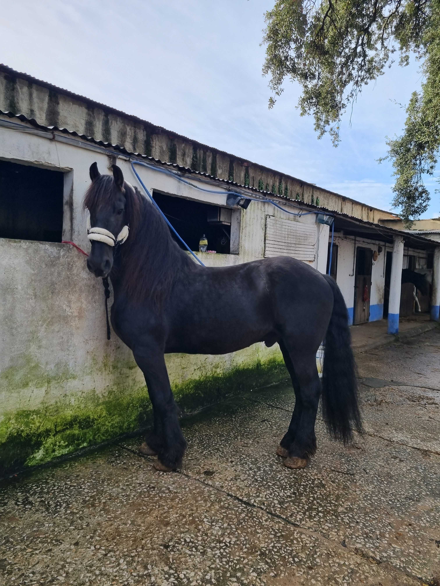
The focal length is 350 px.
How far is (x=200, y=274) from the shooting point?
294 cm

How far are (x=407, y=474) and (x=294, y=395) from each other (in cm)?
200

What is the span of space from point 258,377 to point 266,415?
1008 mm

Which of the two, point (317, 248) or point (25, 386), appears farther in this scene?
point (317, 248)

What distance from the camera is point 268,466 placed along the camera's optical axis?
283cm

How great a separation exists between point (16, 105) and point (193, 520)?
5982mm

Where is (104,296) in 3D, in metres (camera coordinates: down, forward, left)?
(0.03, 3.13, 1.04)

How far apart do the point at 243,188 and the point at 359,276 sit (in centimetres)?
758

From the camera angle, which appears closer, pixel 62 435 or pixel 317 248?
pixel 62 435

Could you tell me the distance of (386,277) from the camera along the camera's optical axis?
1284cm

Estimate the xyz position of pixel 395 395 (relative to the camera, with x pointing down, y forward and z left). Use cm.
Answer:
(144, 489, -246)

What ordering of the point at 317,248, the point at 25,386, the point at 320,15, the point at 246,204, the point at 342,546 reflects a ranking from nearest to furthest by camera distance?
the point at 342,546 → the point at 25,386 → the point at 246,204 → the point at 317,248 → the point at 320,15

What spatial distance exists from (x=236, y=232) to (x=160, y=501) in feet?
10.3

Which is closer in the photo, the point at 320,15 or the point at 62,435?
the point at 62,435

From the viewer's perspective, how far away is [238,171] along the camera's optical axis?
9.73 meters

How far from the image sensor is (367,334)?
9258 mm

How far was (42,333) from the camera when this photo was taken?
107 inches

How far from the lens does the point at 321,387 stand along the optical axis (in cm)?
295

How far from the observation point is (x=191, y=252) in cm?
355

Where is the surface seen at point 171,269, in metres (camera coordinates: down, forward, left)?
(-0.19, 2.79, 0.39)

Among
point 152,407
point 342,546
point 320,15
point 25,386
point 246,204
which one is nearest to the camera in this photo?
point 342,546

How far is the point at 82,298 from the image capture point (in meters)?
2.98

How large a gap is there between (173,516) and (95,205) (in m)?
2.08
